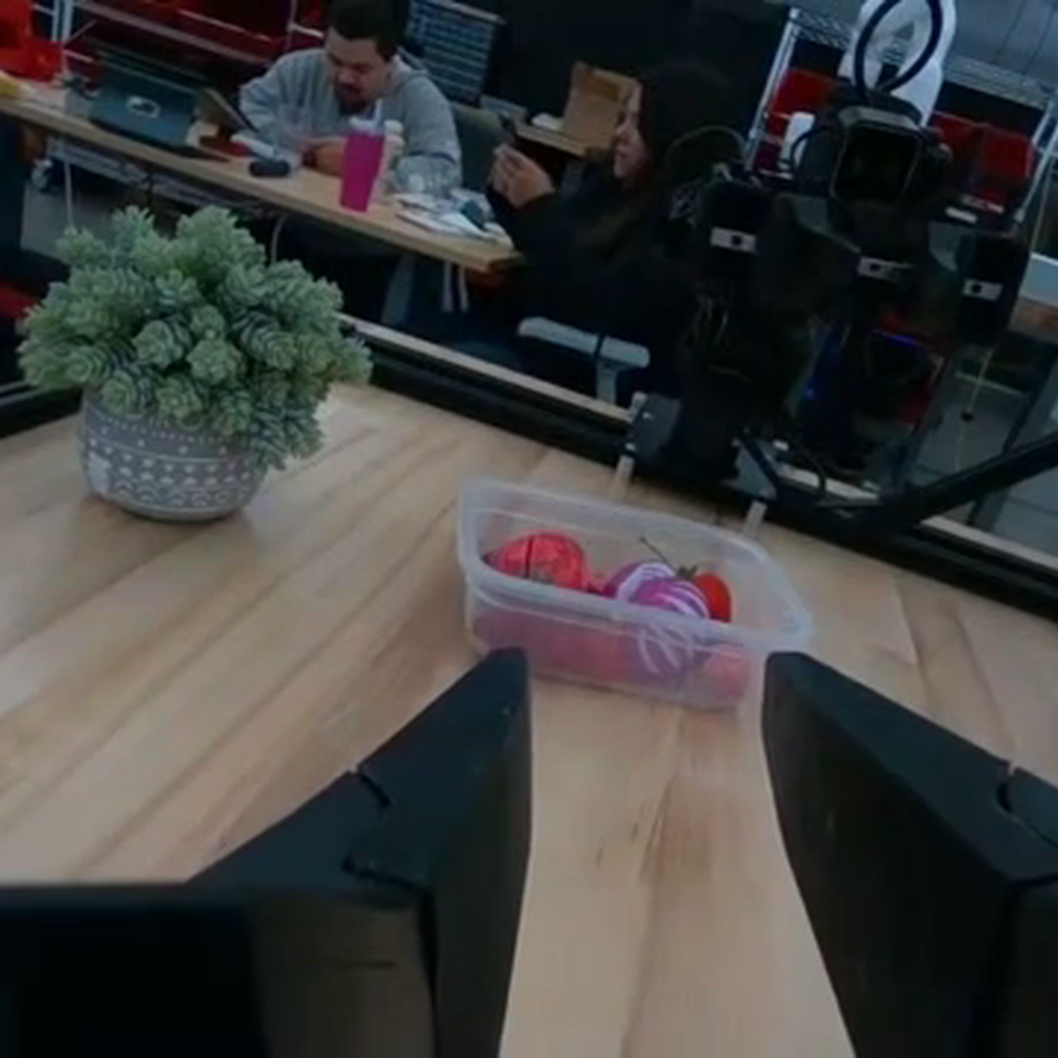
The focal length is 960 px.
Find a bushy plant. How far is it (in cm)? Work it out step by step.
Position in the image: (186, 327)
Endpoints: (68, 277), (362, 379)
Size in pixels = sqrt((362 - 68)^2 + (379 - 277)^2) = 311 px
True size ≈ 14.2 cm
Depth = focal length * true size / size in pixels = 960 * 14.2 / 311 = 43.8 cm
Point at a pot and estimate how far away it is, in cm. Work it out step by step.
Position in the image: (174, 471)
Endpoints: (80, 444), (252, 494)
Size in pixels = sqrt((252 - 80)^2 + (494 - 444)^2) = 179 px
True size ≈ 8.3 cm
Depth = focal length * true size / size in pixels = 960 * 8.3 / 179 = 44.5 cm
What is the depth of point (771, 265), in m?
0.543
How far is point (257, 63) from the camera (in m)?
2.588
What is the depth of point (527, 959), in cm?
29.6
